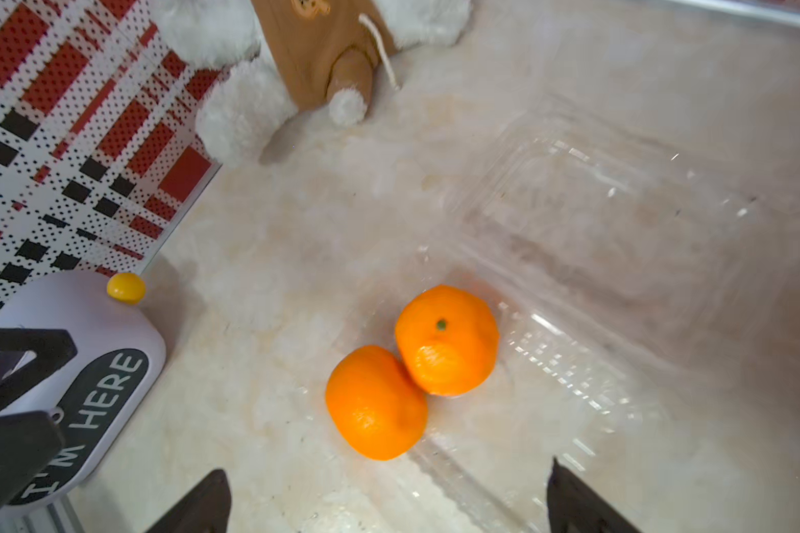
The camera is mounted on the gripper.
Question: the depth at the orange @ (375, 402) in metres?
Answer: 0.233

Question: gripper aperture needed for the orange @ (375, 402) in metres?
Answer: 0.061

